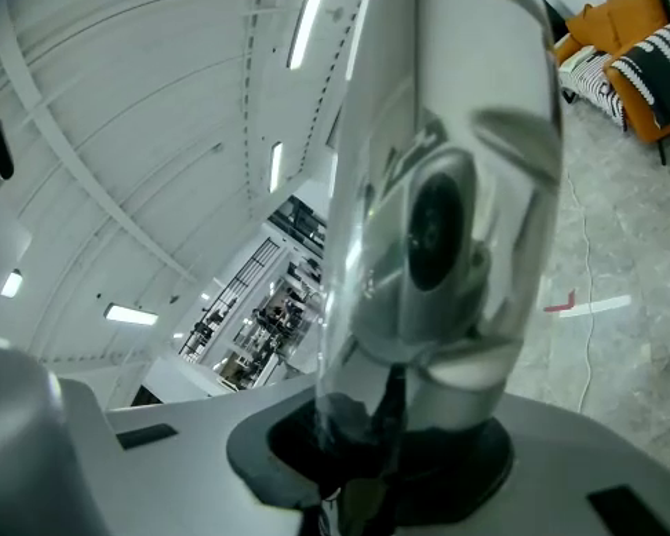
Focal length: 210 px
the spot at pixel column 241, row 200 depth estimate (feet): 12
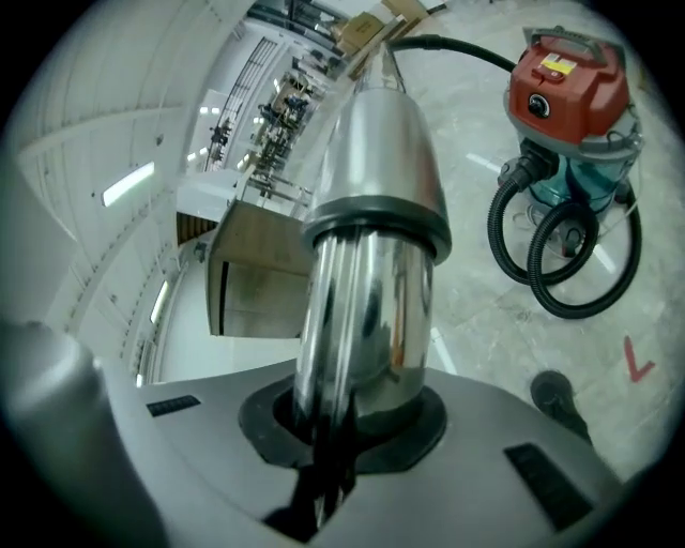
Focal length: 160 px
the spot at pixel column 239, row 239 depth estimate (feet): 2
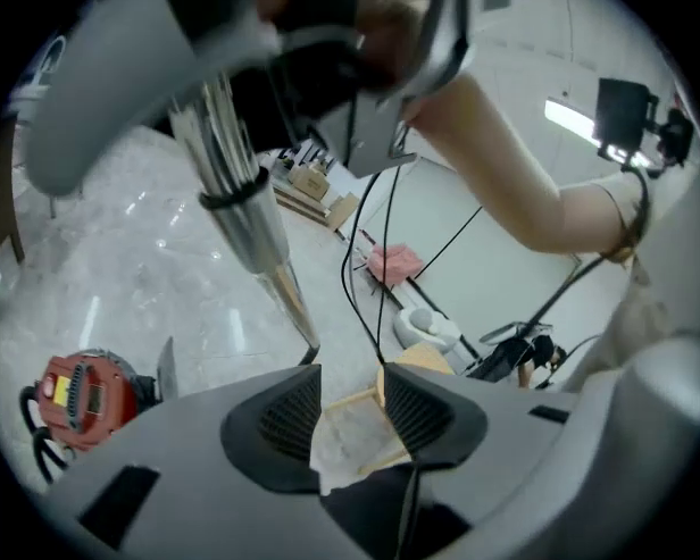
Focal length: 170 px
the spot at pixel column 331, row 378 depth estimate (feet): 3
